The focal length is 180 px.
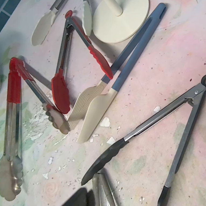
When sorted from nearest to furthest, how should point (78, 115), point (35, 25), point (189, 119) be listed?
point (189, 119) → point (78, 115) → point (35, 25)

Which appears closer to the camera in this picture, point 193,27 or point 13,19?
point 193,27

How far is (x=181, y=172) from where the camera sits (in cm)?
25.1

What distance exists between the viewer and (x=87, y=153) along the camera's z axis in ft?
1.181

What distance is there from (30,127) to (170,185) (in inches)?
13.05

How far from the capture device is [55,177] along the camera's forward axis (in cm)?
38.9

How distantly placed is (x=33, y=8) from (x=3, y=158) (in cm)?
40.0

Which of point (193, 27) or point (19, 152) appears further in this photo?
point (19, 152)

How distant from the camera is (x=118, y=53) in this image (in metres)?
0.385

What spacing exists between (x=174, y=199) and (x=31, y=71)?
17.00 inches

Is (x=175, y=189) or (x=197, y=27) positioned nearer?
(x=175, y=189)

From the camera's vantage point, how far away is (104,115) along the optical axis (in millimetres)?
362

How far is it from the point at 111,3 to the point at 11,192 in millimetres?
369

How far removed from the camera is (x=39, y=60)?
0.523m

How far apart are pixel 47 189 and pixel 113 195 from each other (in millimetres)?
139

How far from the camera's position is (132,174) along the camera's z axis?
0.297 meters

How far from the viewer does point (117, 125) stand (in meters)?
0.340

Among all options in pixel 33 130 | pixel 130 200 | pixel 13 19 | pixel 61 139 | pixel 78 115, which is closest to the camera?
pixel 130 200

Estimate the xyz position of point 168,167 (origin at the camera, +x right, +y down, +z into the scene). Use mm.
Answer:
(97, 92, 265)

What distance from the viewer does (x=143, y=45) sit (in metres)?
0.343

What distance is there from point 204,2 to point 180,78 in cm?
15.2

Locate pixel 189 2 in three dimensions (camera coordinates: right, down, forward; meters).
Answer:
(0.164, -0.184, 0.314)

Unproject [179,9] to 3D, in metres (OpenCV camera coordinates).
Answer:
(0.146, -0.174, 0.325)
